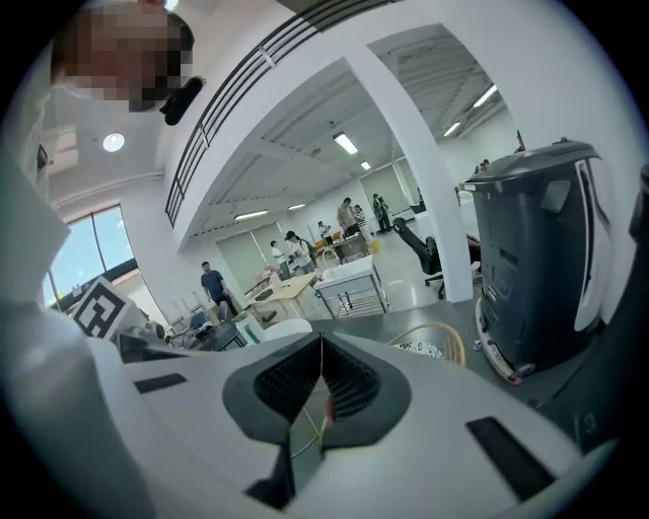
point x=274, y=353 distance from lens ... 75mm
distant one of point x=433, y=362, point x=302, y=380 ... point x=302, y=380
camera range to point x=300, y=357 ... 83mm
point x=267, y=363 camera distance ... 64mm
